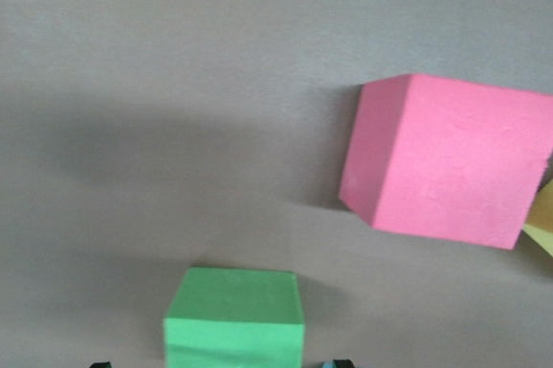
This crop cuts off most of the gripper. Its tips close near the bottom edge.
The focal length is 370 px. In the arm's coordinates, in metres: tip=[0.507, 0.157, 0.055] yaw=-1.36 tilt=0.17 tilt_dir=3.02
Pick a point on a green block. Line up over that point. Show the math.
Green block: at (233, 322)
Where the gripper would land: (224, 359)
Error right in the image ~ 0.005 m
Error up in the image ~ 0.017 m
Image right, in the arm's axes = (cos(yaw), sin(yaw)) = (cos(-1.36), sin(-1.36)) = (0.209, -0.978)
Image up, in the arm's axes = (-sin(yaw), cos(yaw)) = (0.978, 0.209)
Move = error right * image right + error up * image up = 0.005 * (0.209, -0.978) + 0.017 * (0.978, 0.209) = (0.018, -0.001) m
Target = tip + move = (0.507, 0.157) + (0.018, -0.001) = (0.525, 0.156) m
Length of the move = sqrt(0.018**2 + (-0.001)**2) = 0.018 m
Lined up to begin with (within 0.02 m)? 0.018 < 0.02, so yes
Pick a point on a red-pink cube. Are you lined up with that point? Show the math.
Red-pink cube: at (449, 154)
Where the gripper would land: (224, 359)
Error right in the image ~ 0.088 m
Error up in the image ~ 0.092 m
Image right, in the arm's axes = (cos(yaw), sin(yaw)) = (cos(-1.36), sin(-1.36)) = (0.209, -0.978)
Image up, in the arm's axes = (-sin(yaw), cos(yaw)) = (0.978, 0.209)
Move = error right * image right + error up * image up = 0.088 * (0.209, -0.978) + 0.092 * (0.978, 0.209) = (0.108, -0.067) m
Target = tip + move = (0.507, 0.157) + (0.108, -0.067) = (0.615, 0.090) m
Length of the move = sqrt(0.108**2 + (-0.067)**2) = 0.127 m
Lined up (within 0.02 m)? 0.127 >= 0.02, so no
